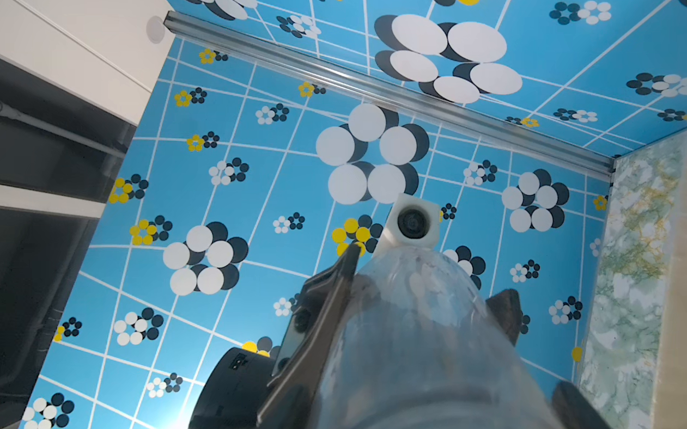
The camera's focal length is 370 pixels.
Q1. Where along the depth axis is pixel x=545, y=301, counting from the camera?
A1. 0.674m

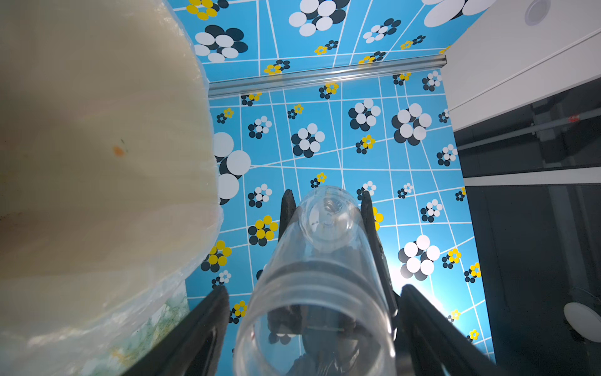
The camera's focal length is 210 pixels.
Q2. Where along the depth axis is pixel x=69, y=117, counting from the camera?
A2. 0.224m

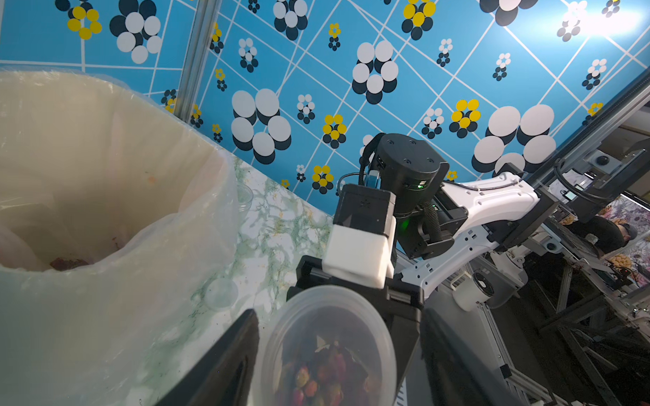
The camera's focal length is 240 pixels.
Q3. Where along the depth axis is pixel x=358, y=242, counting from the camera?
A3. 0.123m

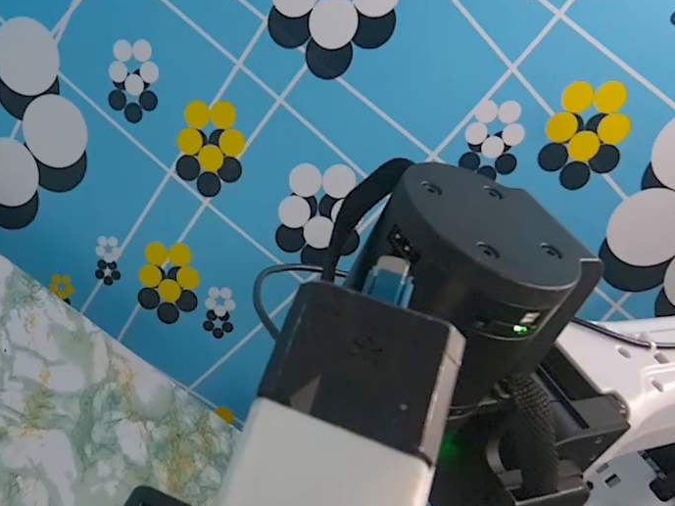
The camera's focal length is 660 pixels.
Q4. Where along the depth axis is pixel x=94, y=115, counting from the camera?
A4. 0.709m

